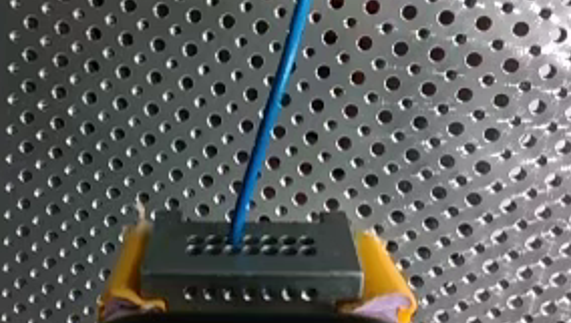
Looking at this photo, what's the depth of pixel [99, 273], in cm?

Roughly 40 cm.

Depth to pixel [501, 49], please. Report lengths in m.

Roughly 0.34 m.

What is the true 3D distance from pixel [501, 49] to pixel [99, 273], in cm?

Roughly 29 cm.

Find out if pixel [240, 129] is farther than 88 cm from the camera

No.

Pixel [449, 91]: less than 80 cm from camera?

Yes.

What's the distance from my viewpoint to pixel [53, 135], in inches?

Roughly 15 in.

